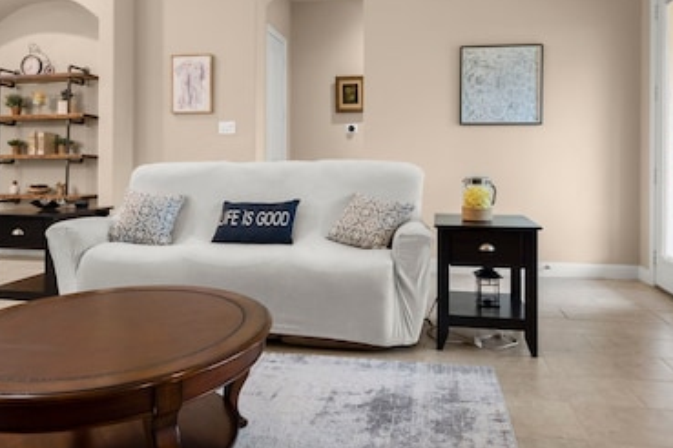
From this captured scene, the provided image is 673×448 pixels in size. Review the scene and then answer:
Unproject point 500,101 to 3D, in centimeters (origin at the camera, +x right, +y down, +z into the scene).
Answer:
(132, -100, 449)

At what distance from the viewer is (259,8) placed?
487cm

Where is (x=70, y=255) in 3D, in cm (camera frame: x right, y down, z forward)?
(-140, 16, 304)

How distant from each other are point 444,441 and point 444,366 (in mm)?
679

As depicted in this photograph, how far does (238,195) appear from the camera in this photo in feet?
11.1

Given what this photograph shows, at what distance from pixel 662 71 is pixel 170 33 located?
4.03m

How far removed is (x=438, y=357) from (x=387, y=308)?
0.33 metres

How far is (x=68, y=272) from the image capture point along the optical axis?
120 inches

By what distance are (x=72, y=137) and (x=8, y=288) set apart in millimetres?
2591

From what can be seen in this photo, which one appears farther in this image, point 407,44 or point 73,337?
point 407,44

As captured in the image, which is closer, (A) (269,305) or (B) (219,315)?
(B) (219,315)

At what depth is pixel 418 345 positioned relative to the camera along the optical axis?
2.87m

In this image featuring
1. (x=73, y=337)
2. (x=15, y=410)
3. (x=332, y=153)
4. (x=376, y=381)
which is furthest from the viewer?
(x=332, y=153)

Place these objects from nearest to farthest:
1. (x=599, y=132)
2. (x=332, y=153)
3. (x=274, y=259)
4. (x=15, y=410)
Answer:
(x=15, y=410), (x=274, y=259), (x=599, y=132), (x=332, y=153)

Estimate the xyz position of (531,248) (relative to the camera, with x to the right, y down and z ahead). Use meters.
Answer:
(0.90, 0.11, 2.64)

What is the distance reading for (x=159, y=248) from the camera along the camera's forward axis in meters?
3.12

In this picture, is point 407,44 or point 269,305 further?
point 407,44

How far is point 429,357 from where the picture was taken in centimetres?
269

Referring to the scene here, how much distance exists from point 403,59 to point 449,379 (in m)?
2.99

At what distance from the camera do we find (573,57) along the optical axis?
4385 millimetres

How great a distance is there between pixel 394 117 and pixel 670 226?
7.13 ft

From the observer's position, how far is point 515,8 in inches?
174

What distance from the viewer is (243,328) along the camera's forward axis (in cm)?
158
